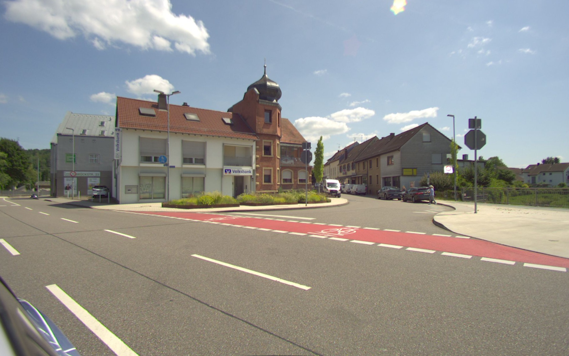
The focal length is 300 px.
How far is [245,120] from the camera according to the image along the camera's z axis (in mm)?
32286

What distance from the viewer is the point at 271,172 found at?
102 ft

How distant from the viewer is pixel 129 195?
24.2 meters

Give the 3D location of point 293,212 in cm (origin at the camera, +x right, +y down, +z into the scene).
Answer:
(76, 193, 1655)

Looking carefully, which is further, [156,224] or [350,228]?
[156,224]

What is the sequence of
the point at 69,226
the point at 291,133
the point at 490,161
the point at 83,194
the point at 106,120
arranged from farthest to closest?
the point at 490,161 > the point at 106,120 > the point at 83,194 > the point at 291,133 > the point at 69,226

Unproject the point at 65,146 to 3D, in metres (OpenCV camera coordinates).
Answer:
(-29.66, -4.04, 40.82)

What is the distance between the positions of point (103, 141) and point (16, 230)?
3665 centimetres

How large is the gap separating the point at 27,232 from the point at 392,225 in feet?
39.8

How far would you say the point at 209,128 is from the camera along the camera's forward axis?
92.8 feet

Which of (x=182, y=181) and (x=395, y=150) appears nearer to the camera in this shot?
(x=182, y=181)

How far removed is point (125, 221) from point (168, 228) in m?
3.65

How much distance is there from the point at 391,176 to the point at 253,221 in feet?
115

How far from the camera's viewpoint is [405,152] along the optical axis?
39.5 metres

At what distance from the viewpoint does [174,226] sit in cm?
1080

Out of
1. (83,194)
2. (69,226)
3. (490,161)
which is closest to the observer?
(69,226)

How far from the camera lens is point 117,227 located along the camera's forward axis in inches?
418

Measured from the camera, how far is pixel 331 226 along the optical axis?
33.1 ft

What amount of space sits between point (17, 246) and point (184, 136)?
19923 mm

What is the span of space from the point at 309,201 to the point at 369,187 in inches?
1274

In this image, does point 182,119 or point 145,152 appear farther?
point 182,119

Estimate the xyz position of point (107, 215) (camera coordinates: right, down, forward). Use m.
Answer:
(-9.74, 2.09, 16.64)

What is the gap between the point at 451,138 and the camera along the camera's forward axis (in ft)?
107
